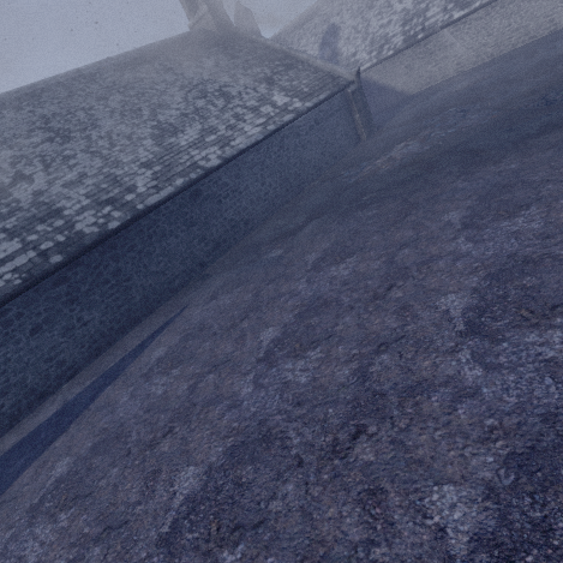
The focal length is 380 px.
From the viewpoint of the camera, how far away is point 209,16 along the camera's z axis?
22241 mm

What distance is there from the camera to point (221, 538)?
4031 millimetres

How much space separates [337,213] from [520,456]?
32.1ft

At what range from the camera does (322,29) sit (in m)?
33.6

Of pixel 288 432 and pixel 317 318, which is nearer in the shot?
pixel 288 432

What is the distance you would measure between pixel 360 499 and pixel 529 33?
2850 cm

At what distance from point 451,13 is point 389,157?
15.7 meters

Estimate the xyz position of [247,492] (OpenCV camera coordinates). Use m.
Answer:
(-0.42, 2.57, 4.44)

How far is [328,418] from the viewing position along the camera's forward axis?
16.4 feet

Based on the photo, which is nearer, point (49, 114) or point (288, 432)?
point (288, 432)

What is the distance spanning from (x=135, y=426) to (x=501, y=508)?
5.81 meters

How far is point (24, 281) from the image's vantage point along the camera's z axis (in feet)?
31.5

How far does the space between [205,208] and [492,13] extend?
2149 centimetres

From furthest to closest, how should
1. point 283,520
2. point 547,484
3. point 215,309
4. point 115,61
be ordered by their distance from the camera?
point 115,61, point 215,309, point 283,520, point 547,484

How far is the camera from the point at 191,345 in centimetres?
883

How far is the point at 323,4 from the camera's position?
34.4 metres

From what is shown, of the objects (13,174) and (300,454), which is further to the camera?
(13,174)

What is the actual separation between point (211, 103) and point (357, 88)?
8.17 metres

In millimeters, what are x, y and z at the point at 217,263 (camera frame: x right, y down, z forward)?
(-2377, -612, 13971)

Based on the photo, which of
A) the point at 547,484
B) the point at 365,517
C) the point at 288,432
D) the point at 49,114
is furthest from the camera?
the point at 49,114

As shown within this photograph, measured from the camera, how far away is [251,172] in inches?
630

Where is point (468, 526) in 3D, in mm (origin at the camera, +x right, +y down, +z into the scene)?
(1573, 2088, 3272)

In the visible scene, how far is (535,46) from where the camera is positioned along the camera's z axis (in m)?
22.1
